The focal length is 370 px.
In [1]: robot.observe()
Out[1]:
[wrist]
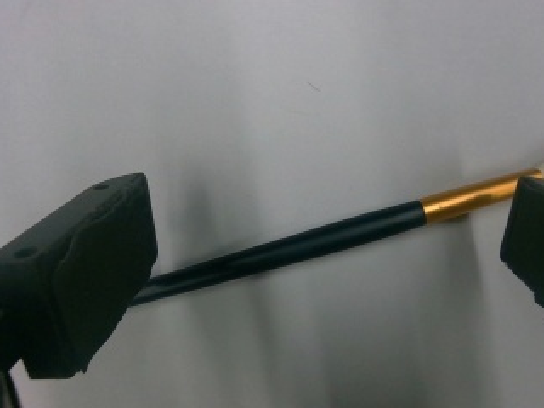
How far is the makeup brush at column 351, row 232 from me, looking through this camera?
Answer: 0.103 m.
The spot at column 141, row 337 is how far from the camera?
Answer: 0.110 m.
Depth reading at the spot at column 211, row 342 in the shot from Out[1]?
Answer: 0.109 m.
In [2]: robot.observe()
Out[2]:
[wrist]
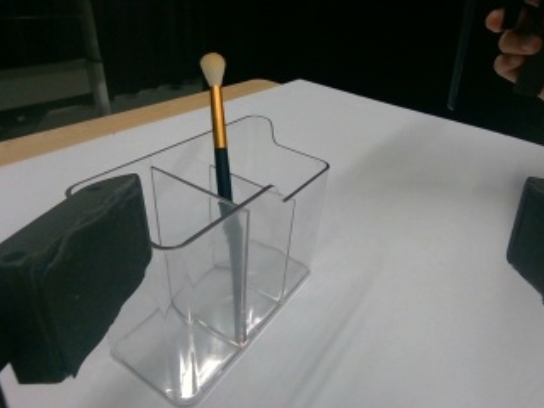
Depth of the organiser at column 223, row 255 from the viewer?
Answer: 0.151 m.
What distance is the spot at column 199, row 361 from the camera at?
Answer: 0.171 m.
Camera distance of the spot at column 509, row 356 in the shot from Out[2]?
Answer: 0.213 m.
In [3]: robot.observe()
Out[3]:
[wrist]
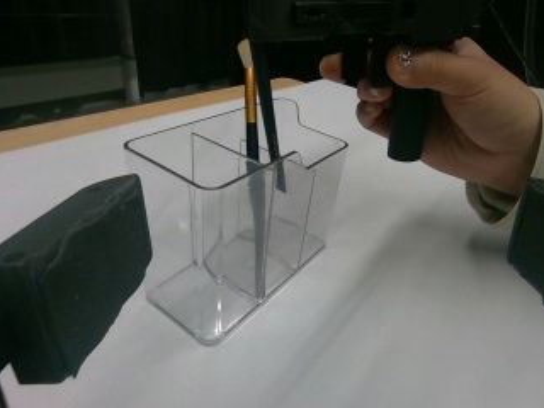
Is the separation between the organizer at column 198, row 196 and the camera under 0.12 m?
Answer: No.
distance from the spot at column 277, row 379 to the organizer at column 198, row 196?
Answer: 0.107 m.
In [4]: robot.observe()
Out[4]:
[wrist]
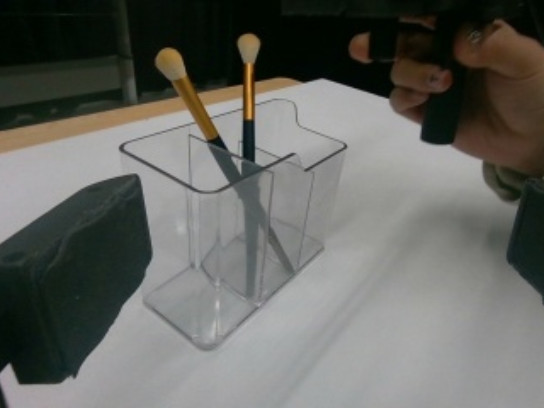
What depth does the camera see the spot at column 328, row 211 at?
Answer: 0.258 m.
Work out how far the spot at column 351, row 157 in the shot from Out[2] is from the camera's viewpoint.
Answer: 0.443 m.
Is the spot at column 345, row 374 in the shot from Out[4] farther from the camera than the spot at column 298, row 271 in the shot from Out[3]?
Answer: No.
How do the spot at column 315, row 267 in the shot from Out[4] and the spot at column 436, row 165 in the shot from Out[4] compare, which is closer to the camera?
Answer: The spot at column 315, row 267 in the shot from Out[4].
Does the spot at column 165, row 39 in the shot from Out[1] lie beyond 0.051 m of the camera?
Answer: Yes.
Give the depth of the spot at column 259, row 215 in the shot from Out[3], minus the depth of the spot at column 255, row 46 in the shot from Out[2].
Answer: -1.229 m.
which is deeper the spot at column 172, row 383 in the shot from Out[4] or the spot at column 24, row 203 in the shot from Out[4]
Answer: The spot at column 24, row 203 in the shot from Out[4].
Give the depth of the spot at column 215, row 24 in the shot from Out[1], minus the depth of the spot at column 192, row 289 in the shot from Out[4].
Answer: -0.072 m.
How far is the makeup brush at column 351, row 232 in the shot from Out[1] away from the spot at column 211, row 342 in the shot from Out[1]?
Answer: 0.052 m.
